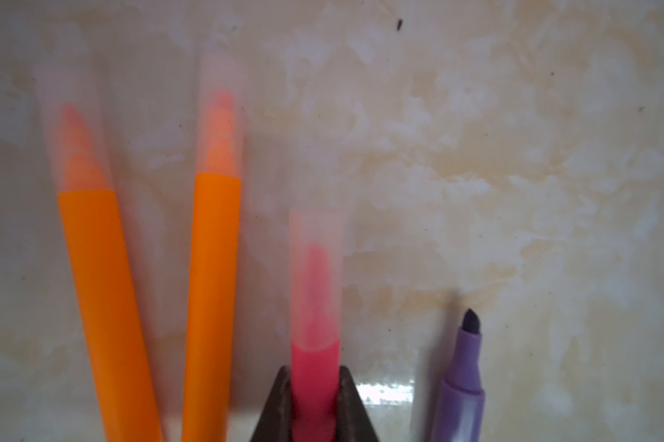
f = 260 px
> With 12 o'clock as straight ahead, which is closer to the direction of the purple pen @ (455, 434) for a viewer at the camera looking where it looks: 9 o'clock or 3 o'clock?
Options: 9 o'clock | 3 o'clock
3 o'clock
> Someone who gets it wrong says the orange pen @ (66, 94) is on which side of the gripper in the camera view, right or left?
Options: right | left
right
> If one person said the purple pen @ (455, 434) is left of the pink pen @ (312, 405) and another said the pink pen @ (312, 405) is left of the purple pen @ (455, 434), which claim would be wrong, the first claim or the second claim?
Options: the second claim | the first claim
the first claim
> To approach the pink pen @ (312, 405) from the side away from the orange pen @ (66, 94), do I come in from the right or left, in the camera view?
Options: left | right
right
